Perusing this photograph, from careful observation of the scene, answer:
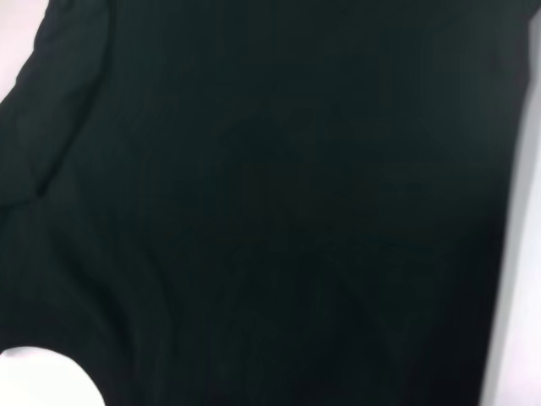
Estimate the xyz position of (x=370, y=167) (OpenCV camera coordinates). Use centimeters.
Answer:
(4.7, -1.8, 25.4)

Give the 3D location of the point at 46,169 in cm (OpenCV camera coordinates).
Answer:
(-18.8, -2.8, 42.3)

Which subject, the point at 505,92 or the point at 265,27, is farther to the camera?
the point at 265,27

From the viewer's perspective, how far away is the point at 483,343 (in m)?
0.21

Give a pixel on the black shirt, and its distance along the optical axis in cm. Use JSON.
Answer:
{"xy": [279, 204], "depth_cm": 27.9}

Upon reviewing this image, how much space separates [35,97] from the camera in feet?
1.52

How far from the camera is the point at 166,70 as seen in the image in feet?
1.23

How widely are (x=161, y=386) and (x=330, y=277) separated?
0.12 m

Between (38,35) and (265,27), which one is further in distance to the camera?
(38,35)

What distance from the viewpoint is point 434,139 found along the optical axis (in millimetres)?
239

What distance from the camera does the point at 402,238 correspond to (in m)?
0.23

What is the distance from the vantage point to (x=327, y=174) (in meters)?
0.27

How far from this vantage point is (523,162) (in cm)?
21.4

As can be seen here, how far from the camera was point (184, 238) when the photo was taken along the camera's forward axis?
31.3 centimetres

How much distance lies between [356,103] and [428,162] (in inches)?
2.17

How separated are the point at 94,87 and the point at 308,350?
0.29 metres

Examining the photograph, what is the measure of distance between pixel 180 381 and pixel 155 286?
0.199ft

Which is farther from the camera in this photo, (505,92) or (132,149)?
(132,149)
